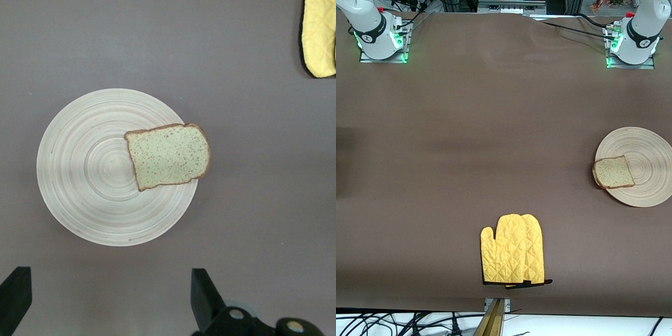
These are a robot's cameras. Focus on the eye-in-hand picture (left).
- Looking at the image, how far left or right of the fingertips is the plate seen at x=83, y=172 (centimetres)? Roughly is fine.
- 8 centimetres left
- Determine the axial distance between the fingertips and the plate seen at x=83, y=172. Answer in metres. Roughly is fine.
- roughly 0.36 metres
